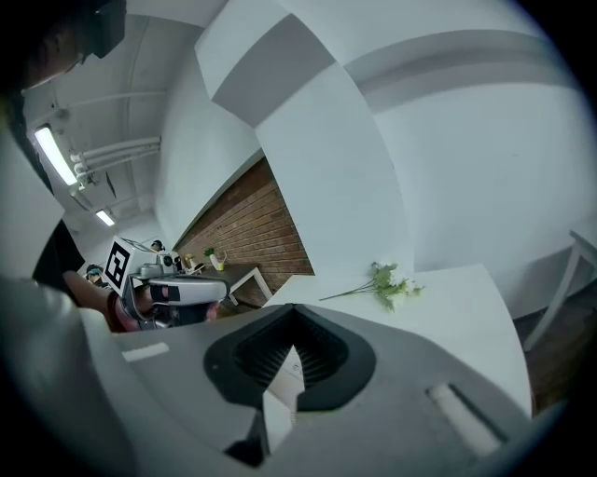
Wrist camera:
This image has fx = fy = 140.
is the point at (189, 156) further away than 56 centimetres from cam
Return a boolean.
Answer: True
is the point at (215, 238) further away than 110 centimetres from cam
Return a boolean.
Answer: True
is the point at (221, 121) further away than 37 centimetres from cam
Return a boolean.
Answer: True
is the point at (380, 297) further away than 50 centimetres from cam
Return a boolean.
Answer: False
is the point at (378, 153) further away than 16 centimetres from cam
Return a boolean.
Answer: True
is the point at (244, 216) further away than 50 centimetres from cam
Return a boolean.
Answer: True
